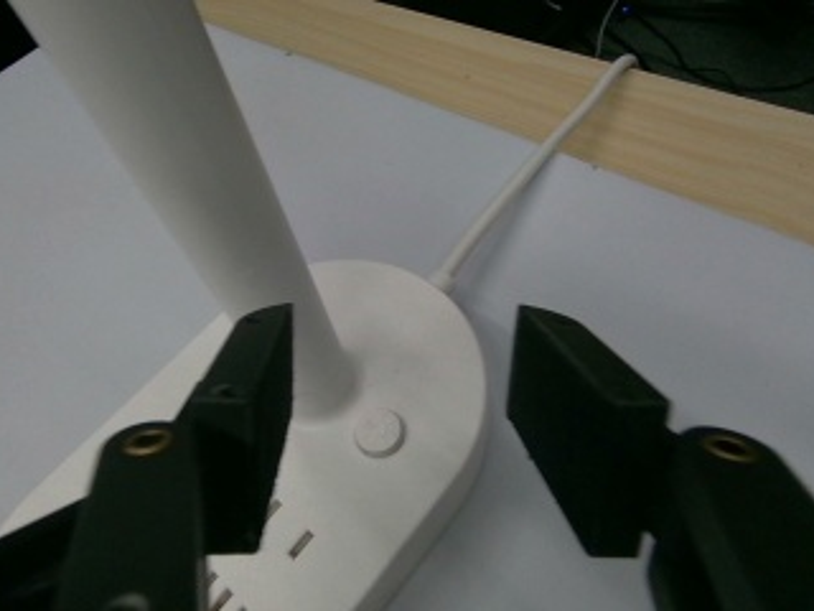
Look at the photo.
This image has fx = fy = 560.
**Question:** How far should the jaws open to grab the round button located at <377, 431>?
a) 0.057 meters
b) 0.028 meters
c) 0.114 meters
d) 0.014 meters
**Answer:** d) 0.014 meters

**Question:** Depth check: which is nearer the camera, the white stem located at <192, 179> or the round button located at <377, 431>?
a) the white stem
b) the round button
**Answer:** a) the white stem

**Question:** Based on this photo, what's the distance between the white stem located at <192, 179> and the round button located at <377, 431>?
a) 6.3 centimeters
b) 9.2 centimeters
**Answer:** b) 9.2 centimeters

